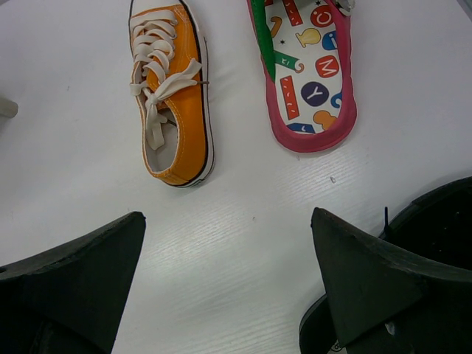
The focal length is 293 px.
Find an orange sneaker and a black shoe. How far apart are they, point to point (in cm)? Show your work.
Orange sneaker: at (171, 111), depth ≈ 30.4 cm
Black shoe: at (435, 236), depth ≈ 24.1 cm
Offset across the image ≈ 26.3 cm
Depth offset = 30.4 − 24.1 = 6.3 cm
Distance = √(offset across the image² + depth offset²) = √(26.3² + 6.3²) = 27.0 cm
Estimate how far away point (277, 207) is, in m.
0.31
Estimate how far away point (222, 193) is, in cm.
32.4
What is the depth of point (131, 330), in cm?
32.6
